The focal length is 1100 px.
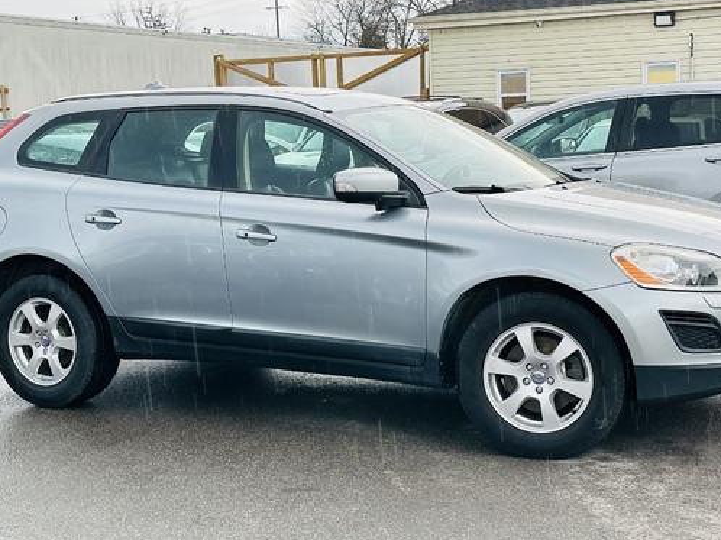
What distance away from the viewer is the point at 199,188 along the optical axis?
5.67m

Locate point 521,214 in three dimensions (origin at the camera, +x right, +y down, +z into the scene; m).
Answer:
(0.74, -0.25, 5.01)

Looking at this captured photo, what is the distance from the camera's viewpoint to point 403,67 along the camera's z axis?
2535 centimetres

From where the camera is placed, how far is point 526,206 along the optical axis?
507cm

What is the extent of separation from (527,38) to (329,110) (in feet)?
58.2

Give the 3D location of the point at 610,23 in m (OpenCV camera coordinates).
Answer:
(5.02, -4.95, 21.81)

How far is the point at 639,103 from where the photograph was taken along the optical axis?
27.8 feet

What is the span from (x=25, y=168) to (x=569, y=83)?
17.6 meters

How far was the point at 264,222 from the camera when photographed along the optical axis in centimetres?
542

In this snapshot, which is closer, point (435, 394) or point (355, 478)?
point (355, 478)

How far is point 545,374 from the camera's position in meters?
4.91

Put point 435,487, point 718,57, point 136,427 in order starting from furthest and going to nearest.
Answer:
1. point 718,57
2. point 136,427
3. point 435,487

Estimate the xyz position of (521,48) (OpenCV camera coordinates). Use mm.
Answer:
(3343, -4587, 22525)

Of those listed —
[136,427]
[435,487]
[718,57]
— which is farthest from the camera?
[718,57]

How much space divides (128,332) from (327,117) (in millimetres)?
1572

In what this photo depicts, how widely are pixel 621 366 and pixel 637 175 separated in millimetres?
3877

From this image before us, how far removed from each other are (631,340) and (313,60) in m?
21.3

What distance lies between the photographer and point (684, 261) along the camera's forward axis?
187 inches

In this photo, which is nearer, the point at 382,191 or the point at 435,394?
the point at 382,191

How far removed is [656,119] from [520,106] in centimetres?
694

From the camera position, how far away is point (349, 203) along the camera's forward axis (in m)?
5.30

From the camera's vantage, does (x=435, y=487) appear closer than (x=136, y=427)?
Yes

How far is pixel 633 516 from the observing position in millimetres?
4277
